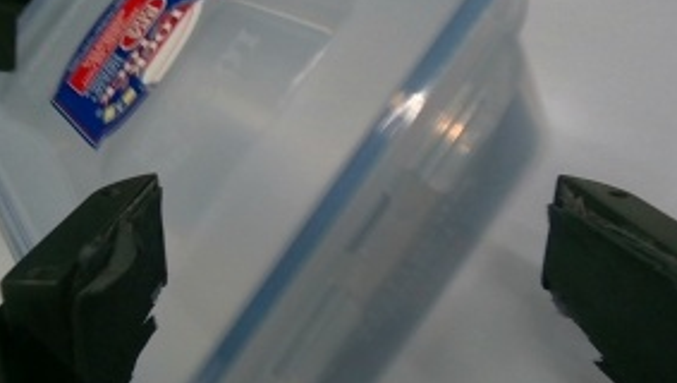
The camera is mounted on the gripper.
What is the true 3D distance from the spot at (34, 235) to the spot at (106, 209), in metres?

0.071 m

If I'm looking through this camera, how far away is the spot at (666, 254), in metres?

0.071 m

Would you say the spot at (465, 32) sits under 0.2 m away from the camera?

yes

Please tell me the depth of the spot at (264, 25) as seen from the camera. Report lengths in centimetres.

11.9 cm

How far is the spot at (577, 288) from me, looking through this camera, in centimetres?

9.1 cm

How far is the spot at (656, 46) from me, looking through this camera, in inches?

5.6 in

